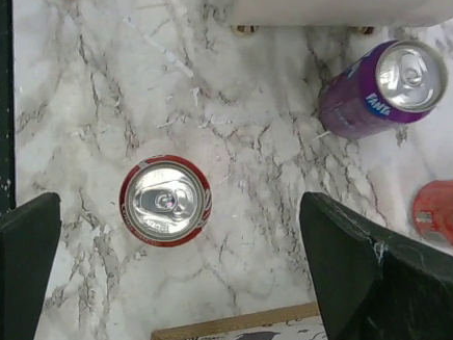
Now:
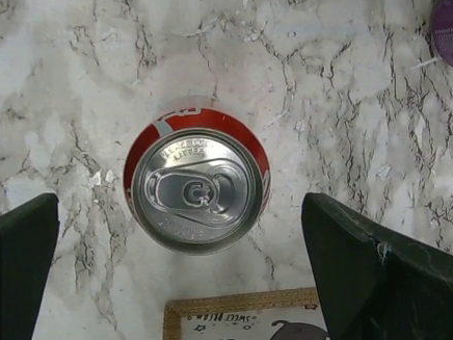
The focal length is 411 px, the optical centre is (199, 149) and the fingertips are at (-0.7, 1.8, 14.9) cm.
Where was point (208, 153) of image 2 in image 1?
[171, 176]
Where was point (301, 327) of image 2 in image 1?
[258, 334]
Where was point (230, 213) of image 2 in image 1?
[185, 214]
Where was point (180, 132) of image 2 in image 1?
[152, 164]
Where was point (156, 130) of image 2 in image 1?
[139, 166]
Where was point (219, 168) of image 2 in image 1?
[178, 185]
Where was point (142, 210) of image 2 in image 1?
[132, 215]
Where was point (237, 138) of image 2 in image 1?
[187, 167]
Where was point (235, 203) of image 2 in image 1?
[188, 207]
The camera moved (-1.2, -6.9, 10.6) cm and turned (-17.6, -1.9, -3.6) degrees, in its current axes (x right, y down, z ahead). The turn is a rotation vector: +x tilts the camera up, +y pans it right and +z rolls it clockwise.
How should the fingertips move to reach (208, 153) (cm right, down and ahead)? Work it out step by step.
Match in image 1: (171, 176)
Lens distortion: small
Without the rotation = (171, 176) rotated by (17.6, 1.9, 3.6) degrees = (187, 46)
Shift in y = 46 - 153 = -107 px
Pixels from centre = 46 - 149 = -103 px
Depth = (focal length * move down - pixels from centre * move ahead) / shift = (411 * (-6.9) - (-103) * 10.6) / (-107) = (-2835.9 - (-1091.8)) / (-107) = -1744.1 / (-107) = 16.3 cm
Right of the camera = (x - centre x) * depth / focal length = (208 - 199) * 16.3 / 411 = 0.4 cm
Down from the camera = (y - centre y) * depth / focal length = (153 - 149) * 16.3 / 411 = 0.2 cm
Offset = (right, down, depth) - fingertips = (0.4, 0.2, 16.3) - (-0.7, 1.8, 14.9) = (1.1, -1.6, 1.4) cm
Between the fingers? no
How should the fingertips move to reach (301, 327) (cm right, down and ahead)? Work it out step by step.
Match in image 1: (258, 334)
Lens distortion: small
Without the rotation = (258, 334) rotated by (17.6, 1.9, 3.6) degrees = (260, 201)
Shift in y = 201 - 327 = -126 px
Pixels from centre = 201 - 149 = 52 px
Depth = (focal length * move down - pixels from centre * move ahead) / shift = (411 * (-6.9) - 52 * 10.6) / (-126) = (-2835.9 - 551.2) / (-126) = -3387.1 / (-126) = 26.9 cm
Right of the camera = (x - centre x) * depth / focal length = (301 - 199) * 26.9 / 411 = 6.7 cm
Down from the camera = (y - centre y) * depth / focal length = (327 - 149) * 26.9 / 411 = 11.7 cm
Offset = (right, down, depth) - fingertips = (6.7, 11.7, 26.9) - (-0.7, 1.8, 14.9) = (7.4, 9.9, 12.0) cm
Between the fingers? no
